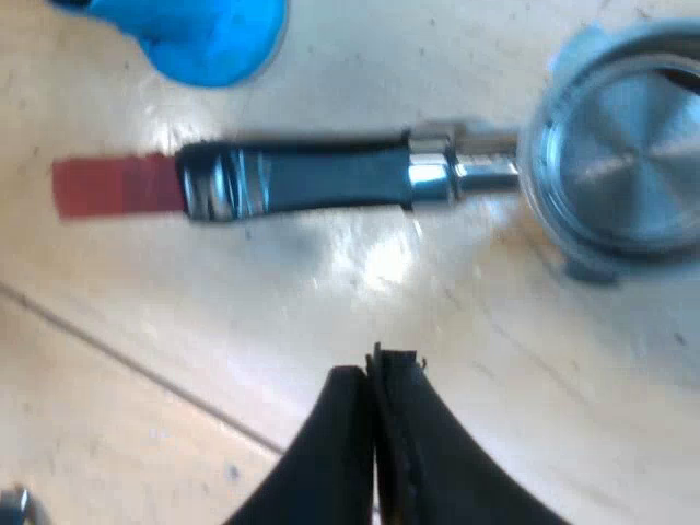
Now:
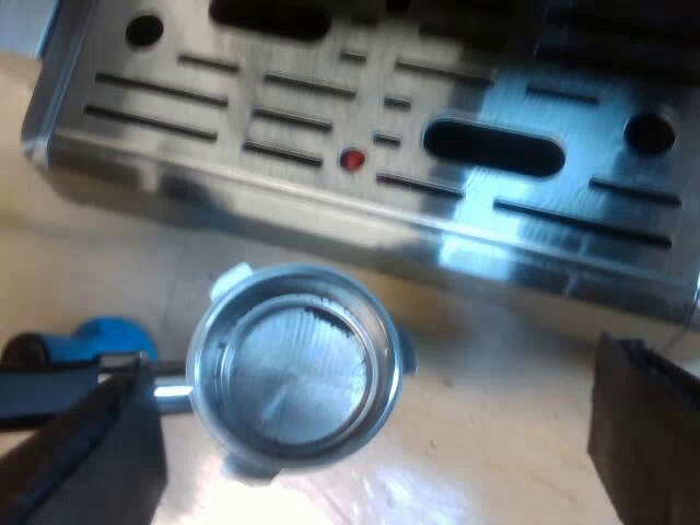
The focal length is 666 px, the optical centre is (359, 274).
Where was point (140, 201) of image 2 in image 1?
out of view
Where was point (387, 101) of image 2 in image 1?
out of view
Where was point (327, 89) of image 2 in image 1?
out of view
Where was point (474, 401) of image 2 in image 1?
out of view
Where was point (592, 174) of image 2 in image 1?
out of view
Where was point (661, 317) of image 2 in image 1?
out of view
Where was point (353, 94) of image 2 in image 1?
out of view
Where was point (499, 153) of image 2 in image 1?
out of view
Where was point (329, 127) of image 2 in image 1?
out of view
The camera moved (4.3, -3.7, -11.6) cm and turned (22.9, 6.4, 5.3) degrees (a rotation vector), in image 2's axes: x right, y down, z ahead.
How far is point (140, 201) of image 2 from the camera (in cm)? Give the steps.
In image 1: out of view, so can't triangulate
Depth by eye ≈ 32.0 cm
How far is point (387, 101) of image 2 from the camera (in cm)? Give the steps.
In image 1: out of view, so can't triangulate
Depth by eye ≈ 27.9 cm
